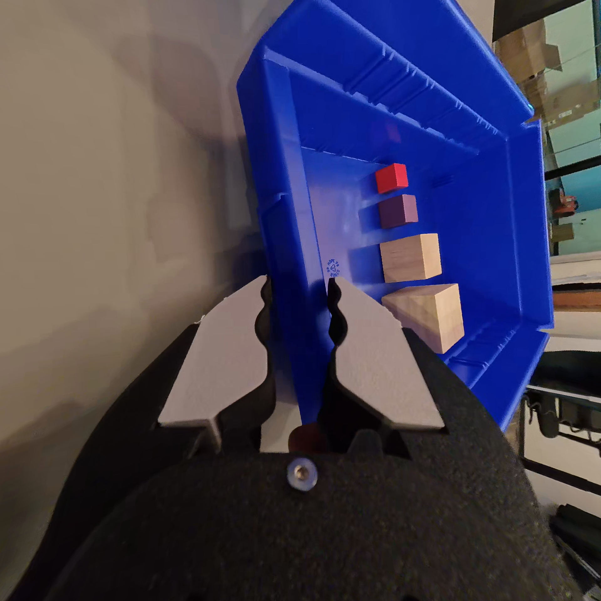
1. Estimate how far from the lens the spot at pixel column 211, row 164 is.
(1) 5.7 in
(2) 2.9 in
(1) 5.7 in
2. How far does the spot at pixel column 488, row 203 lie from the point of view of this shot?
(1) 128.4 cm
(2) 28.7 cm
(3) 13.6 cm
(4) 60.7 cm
(2) 28.7 cm
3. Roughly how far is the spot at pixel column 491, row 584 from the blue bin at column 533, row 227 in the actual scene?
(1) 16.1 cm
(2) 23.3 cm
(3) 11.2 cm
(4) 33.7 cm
(4) 33.7 cm
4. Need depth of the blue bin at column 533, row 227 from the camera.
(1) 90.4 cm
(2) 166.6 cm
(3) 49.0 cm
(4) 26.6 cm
(4) 26.6 cm
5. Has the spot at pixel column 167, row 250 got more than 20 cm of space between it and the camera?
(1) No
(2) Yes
(1) No
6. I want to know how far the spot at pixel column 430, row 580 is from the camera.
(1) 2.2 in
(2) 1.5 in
(2) 1.5 in
